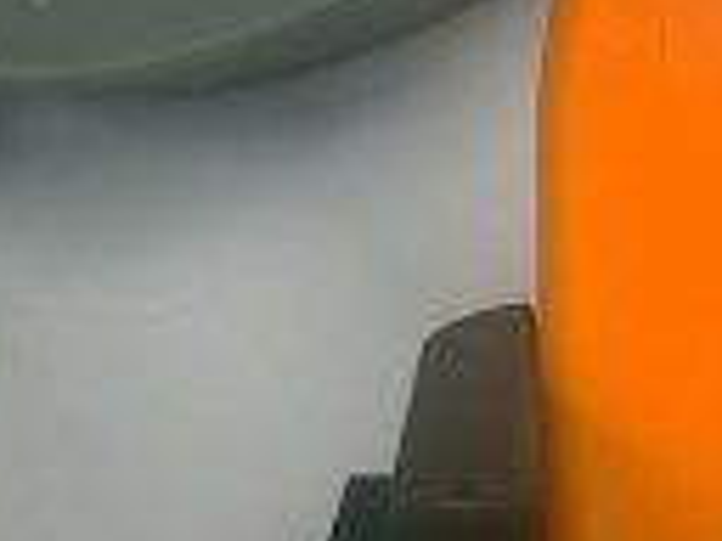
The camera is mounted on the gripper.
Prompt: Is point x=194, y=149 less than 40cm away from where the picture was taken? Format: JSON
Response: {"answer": true}

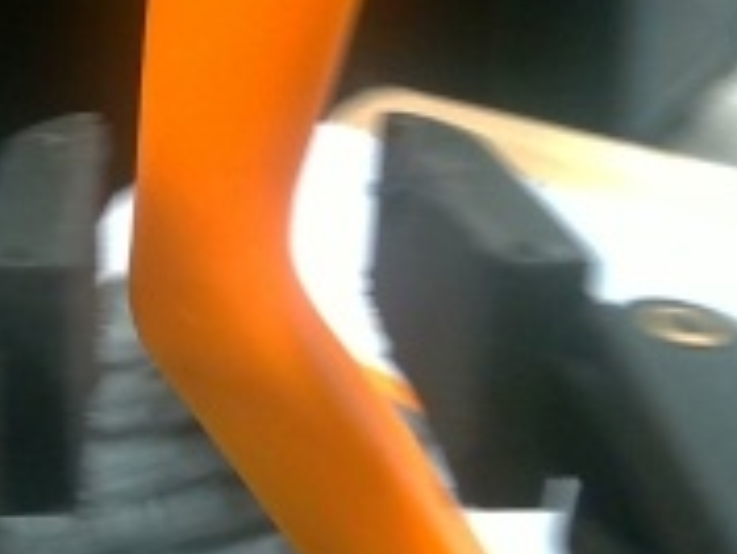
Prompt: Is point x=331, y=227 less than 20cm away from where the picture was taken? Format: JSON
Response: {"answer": false}

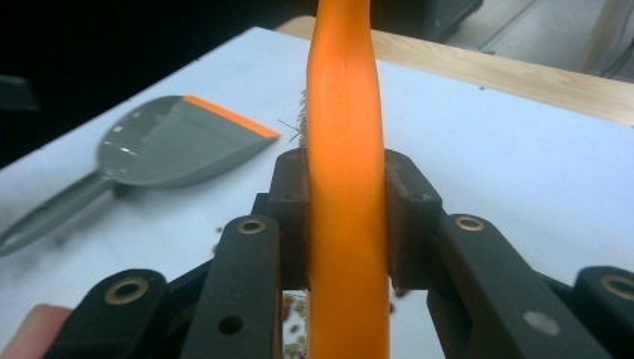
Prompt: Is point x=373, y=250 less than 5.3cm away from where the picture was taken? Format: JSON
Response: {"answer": false}

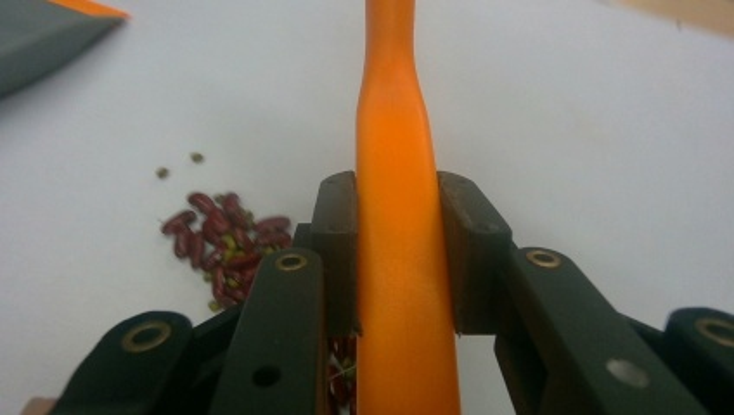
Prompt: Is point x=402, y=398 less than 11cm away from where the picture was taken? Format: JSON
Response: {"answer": true}

